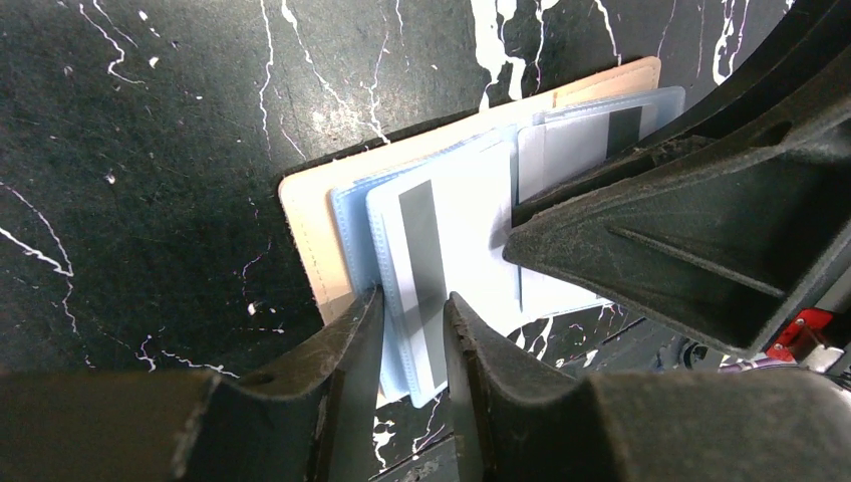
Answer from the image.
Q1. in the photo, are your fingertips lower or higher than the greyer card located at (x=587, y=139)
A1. lower

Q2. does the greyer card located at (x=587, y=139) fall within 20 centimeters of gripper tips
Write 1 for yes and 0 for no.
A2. 1

